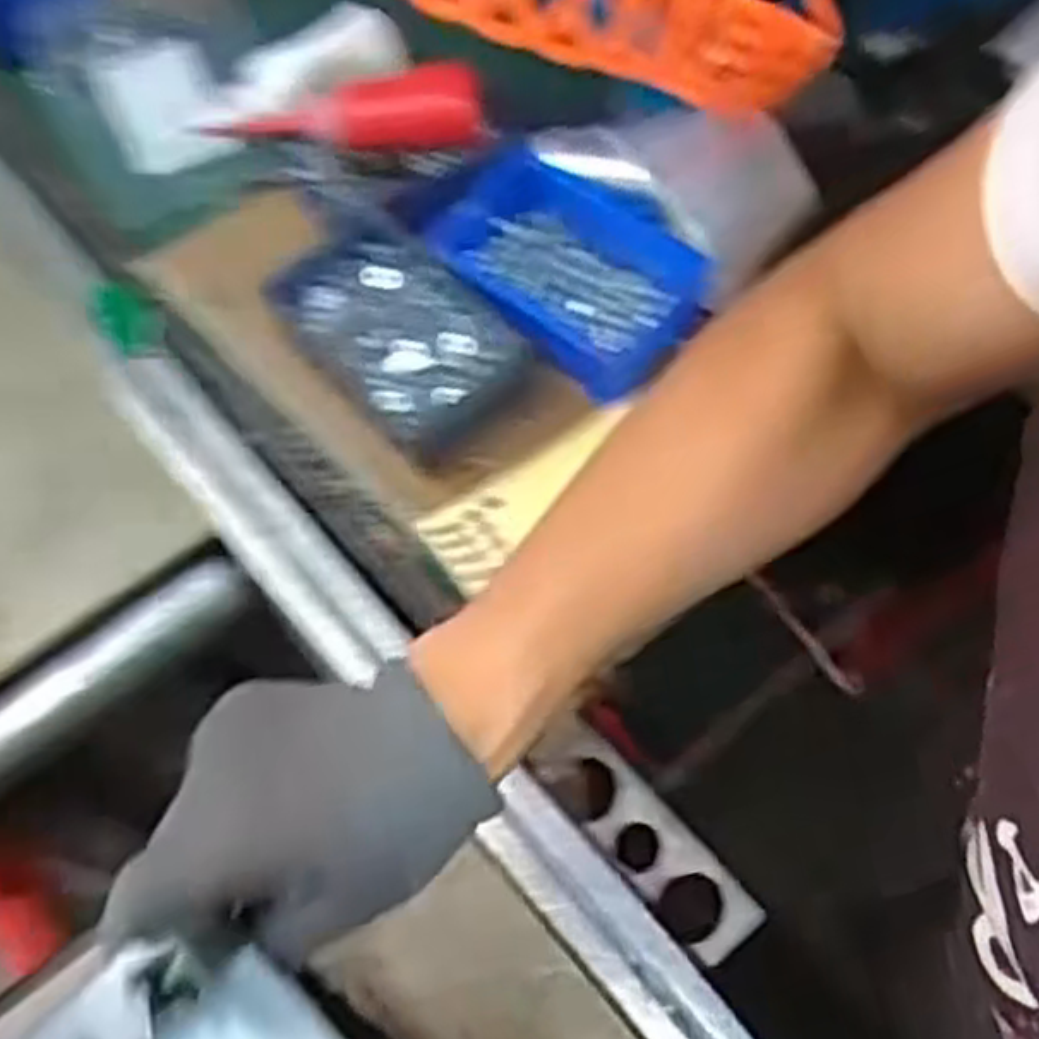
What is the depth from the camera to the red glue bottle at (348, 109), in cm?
76.7
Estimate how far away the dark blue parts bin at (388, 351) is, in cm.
73.3
